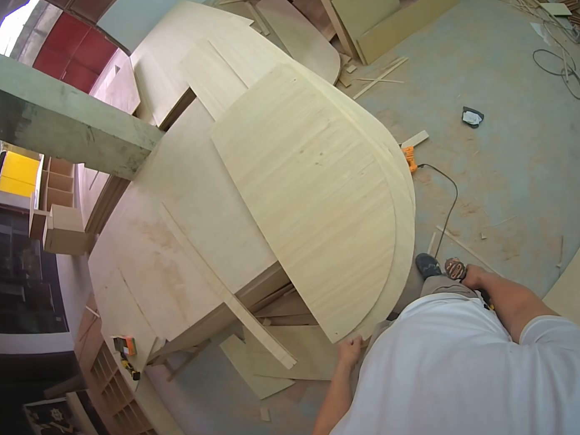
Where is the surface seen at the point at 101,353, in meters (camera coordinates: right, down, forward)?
(-2.293, 1.635, 2.134)

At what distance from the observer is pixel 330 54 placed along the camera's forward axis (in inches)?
62.59

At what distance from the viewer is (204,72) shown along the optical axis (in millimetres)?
1491

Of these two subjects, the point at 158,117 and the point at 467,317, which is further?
the point at 158,117

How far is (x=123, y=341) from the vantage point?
1431 millimetres

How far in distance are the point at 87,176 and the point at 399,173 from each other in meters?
3.256

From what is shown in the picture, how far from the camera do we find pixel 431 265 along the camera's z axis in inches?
47.19

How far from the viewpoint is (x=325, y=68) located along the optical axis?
5.320 feet

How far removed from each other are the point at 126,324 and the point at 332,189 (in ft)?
6.009

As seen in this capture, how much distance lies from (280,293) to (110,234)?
60.86 inches

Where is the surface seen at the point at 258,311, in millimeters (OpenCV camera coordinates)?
(-208, 598, 1552)

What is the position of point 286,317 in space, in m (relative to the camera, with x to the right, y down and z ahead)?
(-0.027, 0.645, 1.568)

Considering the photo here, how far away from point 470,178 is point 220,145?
4.601ft

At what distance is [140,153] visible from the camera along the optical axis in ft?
5.310

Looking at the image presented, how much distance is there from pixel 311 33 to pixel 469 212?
1779 mm

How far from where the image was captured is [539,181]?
994 mm

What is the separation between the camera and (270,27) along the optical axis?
6.427 ft

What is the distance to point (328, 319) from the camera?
88.6 centimetres

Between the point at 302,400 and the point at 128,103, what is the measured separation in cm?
307.1
